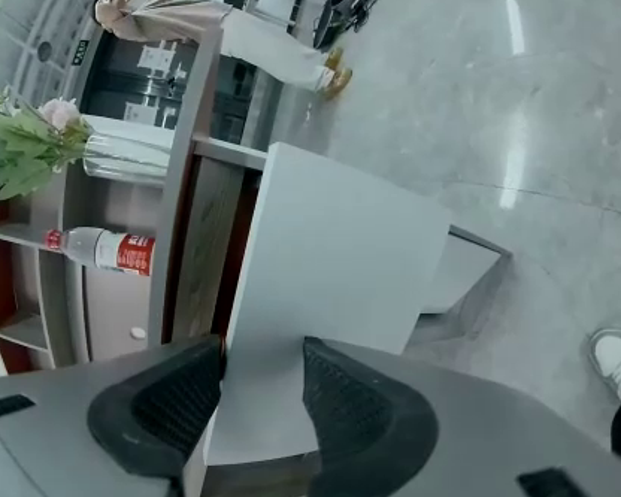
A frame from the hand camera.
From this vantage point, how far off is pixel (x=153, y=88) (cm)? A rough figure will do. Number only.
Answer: 205
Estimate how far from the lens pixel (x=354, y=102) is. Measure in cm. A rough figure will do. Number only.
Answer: 113
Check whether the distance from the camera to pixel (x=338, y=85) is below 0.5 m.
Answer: no
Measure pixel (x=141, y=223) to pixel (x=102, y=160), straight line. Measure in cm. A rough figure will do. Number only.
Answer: 33
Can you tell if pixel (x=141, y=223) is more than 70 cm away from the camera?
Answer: no
